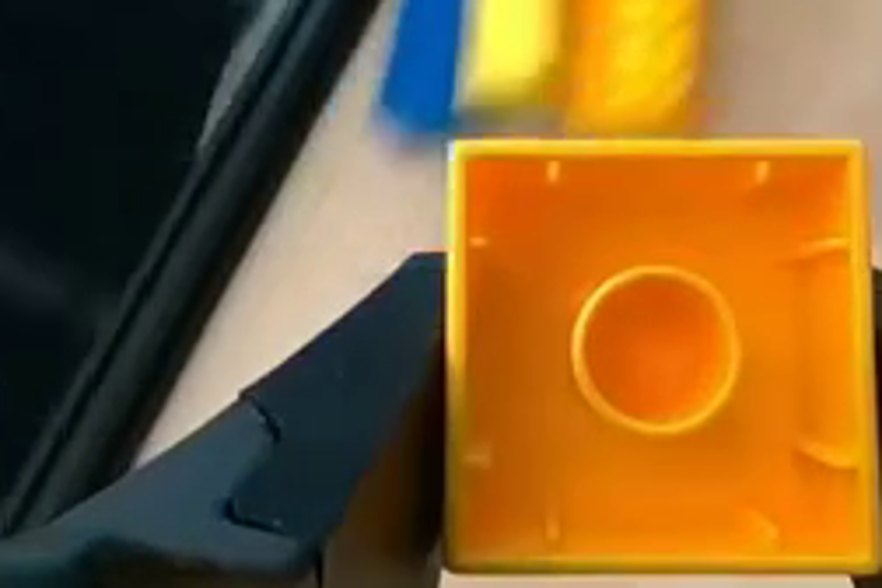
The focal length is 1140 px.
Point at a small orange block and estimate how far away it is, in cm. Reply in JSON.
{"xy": [663, 348], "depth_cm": 8.6}
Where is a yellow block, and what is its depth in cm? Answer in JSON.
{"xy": [516, 15], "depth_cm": 29.9}
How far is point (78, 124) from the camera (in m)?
1.47
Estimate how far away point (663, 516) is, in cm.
8.3
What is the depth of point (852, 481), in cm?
8.3
